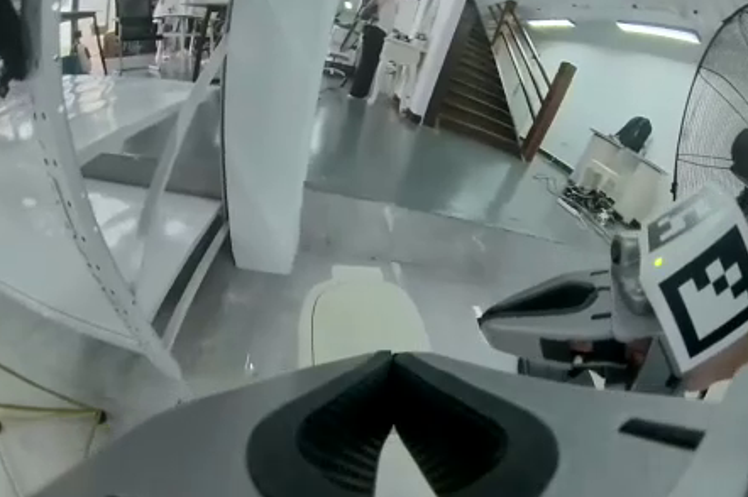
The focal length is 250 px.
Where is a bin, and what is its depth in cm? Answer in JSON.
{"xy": [352, 318], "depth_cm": 41.1}
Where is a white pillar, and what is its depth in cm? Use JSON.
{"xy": [312, 58], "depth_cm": 53.1}
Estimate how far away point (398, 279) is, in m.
1.065
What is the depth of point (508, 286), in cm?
118.5
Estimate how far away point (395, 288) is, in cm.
49.9
